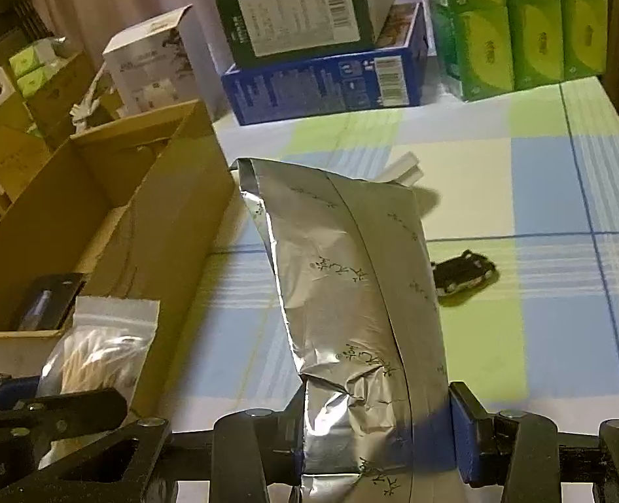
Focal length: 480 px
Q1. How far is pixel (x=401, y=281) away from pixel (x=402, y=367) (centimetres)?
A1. 2.5 centimetres

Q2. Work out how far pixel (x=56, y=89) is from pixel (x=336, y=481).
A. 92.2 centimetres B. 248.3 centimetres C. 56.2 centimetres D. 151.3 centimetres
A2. D

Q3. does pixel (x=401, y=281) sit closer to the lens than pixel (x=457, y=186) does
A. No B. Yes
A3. B

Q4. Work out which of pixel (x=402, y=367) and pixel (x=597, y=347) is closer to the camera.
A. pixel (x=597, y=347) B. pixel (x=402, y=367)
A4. B

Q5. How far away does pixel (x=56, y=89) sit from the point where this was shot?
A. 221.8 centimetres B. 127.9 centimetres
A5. B

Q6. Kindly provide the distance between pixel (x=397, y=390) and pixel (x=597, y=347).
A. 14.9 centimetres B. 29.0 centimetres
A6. B

